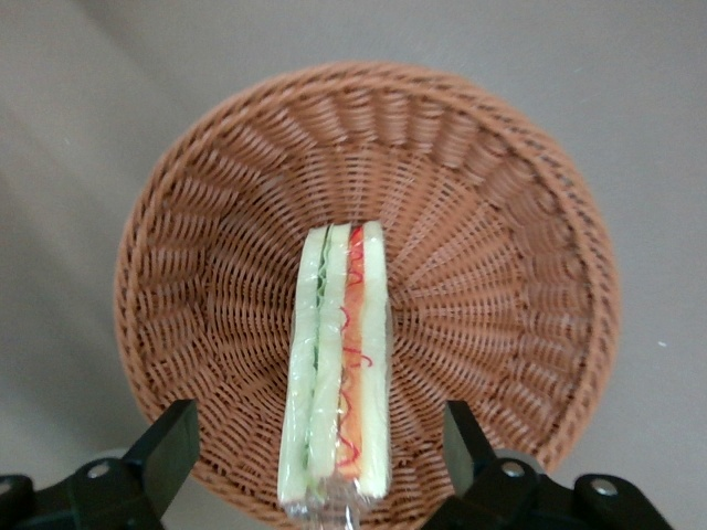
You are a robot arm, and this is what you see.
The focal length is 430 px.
The gap between the jaw tips and the sandwich near <337, 369> is about 5 cm.
